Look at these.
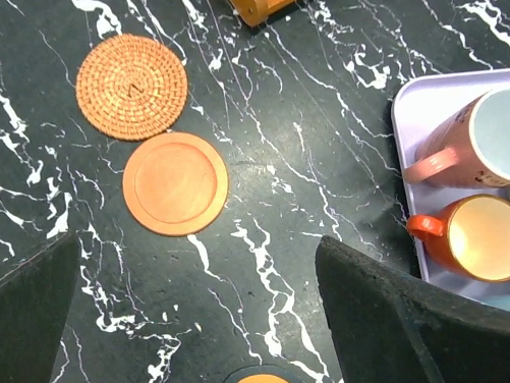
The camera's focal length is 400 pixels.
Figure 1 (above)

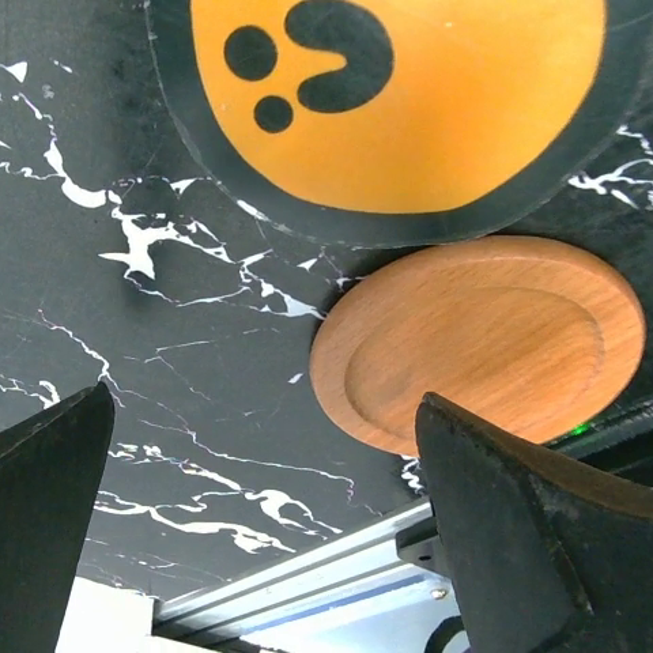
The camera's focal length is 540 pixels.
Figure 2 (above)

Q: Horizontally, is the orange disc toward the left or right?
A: right
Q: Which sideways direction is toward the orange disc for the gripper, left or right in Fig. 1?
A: left
